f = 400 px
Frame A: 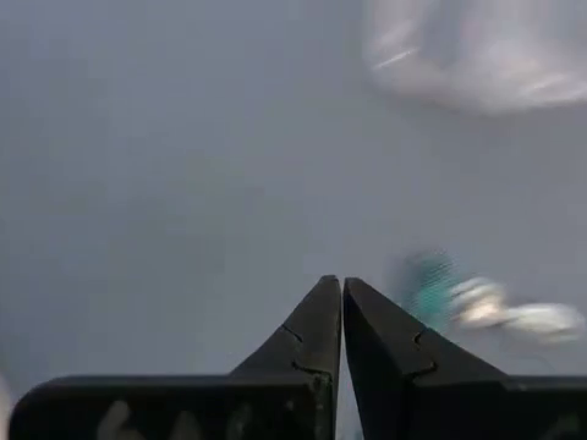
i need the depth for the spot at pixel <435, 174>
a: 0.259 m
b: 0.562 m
a: 0.259 m
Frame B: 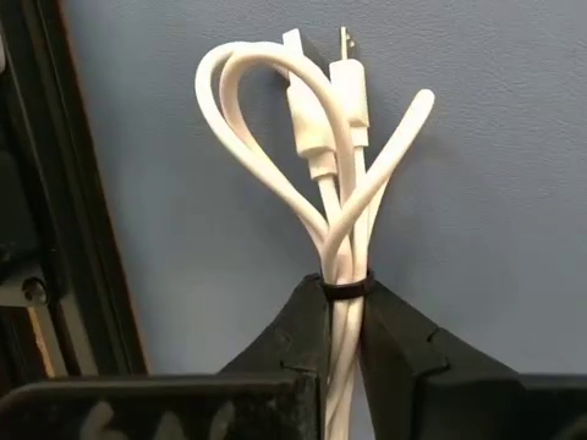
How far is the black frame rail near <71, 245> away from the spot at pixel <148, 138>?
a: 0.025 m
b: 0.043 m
b: 0.043 m
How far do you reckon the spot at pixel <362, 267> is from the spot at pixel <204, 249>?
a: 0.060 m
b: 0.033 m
a: 0.060 m
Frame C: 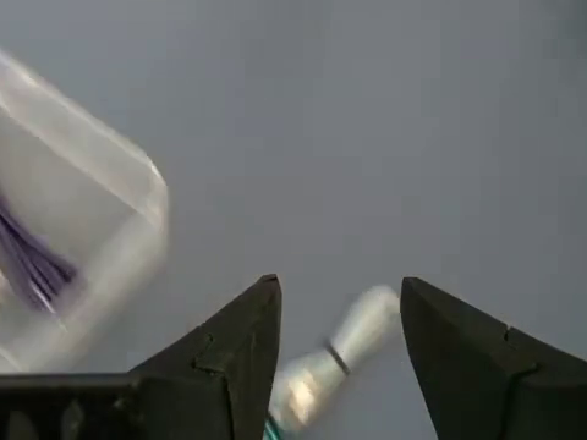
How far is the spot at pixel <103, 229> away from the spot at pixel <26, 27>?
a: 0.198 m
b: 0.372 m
a: 0.198 m
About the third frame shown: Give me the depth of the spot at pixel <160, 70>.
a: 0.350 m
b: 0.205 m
a: 0.350 m
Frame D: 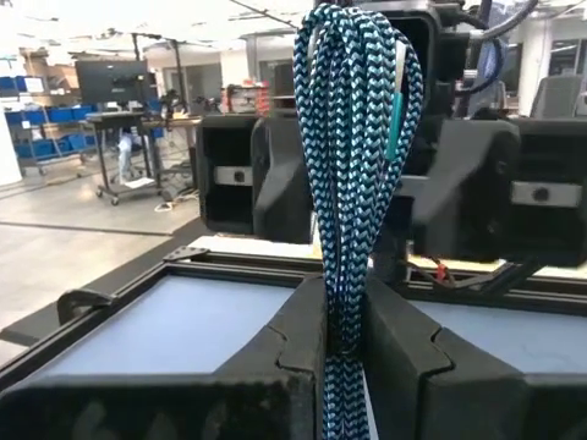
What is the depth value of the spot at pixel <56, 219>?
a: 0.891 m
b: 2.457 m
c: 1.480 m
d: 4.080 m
d: 4.080 m
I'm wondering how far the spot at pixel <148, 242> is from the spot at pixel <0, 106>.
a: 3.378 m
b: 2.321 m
a: 3.378 m
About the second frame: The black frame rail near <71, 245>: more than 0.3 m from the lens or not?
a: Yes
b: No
b: No
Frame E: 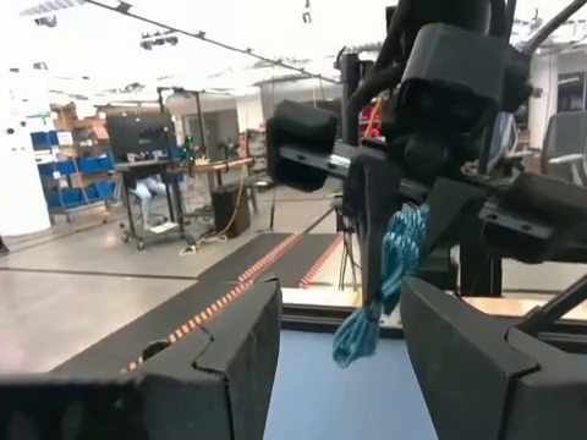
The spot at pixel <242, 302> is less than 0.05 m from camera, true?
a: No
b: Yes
a: No
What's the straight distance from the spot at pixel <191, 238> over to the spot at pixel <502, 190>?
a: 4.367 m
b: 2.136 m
a: 4.367 m
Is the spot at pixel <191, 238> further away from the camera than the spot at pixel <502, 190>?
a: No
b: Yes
b: Yes
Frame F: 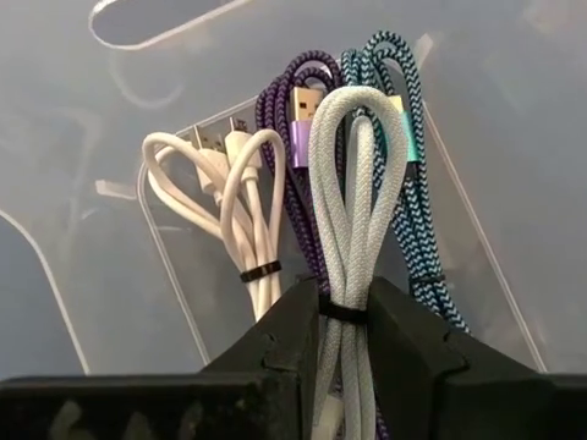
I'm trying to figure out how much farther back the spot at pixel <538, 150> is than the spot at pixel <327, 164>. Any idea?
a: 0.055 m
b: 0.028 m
a: 0.055 m
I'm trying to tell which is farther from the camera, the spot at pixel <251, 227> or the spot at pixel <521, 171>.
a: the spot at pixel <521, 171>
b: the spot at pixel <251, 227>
a: the spot at pixel <521, 171>
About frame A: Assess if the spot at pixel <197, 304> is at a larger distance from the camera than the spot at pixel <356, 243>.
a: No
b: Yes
a: No
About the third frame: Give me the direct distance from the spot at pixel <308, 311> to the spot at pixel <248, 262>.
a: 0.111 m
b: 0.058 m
b: 0.058 m
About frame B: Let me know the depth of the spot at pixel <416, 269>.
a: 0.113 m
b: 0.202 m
a: 0.113 m
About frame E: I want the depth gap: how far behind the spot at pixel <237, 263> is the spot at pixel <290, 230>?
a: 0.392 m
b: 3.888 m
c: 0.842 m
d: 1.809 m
c: 0.842 m
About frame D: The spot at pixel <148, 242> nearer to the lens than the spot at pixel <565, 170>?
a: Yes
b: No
b: No
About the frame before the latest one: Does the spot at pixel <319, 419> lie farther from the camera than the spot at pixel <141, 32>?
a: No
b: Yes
a: No
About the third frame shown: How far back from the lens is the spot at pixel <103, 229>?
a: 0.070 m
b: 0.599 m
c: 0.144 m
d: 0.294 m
d: 0.294 m
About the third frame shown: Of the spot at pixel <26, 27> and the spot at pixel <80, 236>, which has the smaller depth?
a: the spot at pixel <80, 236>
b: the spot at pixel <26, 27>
a: the spot at pixel <80, 236>
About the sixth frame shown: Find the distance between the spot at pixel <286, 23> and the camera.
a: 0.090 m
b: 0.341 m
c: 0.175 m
c: 0.175 m
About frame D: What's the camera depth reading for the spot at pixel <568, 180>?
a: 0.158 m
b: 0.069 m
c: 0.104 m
a: 0.158 m
